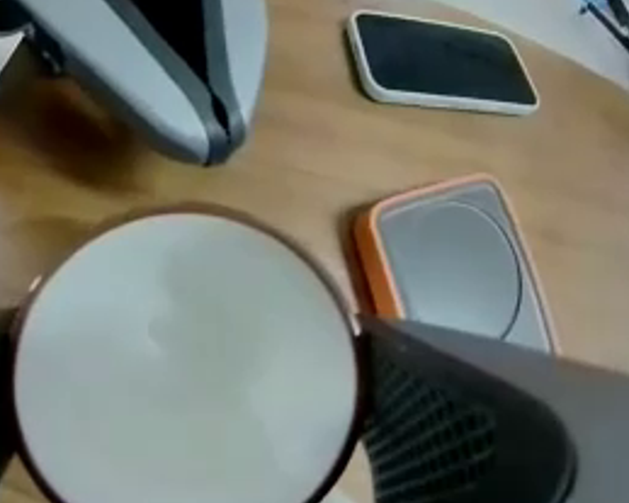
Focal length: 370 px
### What's nearer the camera in this picture, the point at [190, 431] or the point at [486, 178]?
The point at [190, 431].

### Work out how far the white cup located at [185, 377] is from the camera's viewpoint.
2.9 inches.

### How far off is the point at [486, 178] from the white cup located at [185, 377]?
8.1 inches.

### How far off is the point at [190, 431] from the point at [348, 445]?
1.3 inches.

### Tell me the distance from the camera to the point at [173, 139].
3.7 inches.

### Give the depth of the point at [486, 66] relative to the camera.
10.2 inches.

